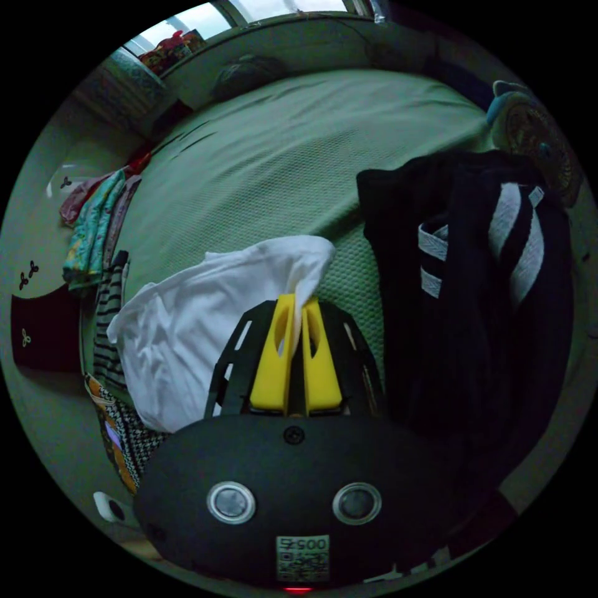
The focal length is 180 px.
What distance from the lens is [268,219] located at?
9.76 inches

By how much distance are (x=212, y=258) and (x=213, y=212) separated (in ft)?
0.382

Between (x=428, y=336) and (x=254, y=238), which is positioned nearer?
(x=428, y=336)

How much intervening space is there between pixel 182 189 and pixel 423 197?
511mm

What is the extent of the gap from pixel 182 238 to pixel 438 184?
396mm

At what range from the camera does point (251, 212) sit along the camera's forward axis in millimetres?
259

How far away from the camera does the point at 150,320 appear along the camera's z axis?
0.904ft

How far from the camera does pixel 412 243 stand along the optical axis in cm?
10.5

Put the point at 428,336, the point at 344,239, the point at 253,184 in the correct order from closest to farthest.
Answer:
the point at 428,336, the point at 344,239, the point at 253,184

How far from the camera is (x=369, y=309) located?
0.191 metres

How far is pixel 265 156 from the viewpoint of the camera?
10.69 inches

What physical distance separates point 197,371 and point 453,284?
32.4 cm

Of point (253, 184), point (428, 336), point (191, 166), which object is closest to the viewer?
point (428, 336)

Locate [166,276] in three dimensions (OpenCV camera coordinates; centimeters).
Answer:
(-26.9, -5.3, 28.8)

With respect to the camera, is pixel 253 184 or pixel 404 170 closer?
pixel 404 170

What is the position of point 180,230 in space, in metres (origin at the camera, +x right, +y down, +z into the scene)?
(-0.250, -0.152, 0.296)

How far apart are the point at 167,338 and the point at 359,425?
33.9 centimetres

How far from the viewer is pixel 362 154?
0.221 m

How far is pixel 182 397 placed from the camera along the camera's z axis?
0.809 feet

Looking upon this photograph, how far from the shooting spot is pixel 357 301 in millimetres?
195

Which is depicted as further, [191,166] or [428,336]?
[191,166]

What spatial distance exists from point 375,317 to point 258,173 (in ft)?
1.022

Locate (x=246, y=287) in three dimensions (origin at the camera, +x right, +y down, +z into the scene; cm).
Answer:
(-7.0, -2.0, 21.6)
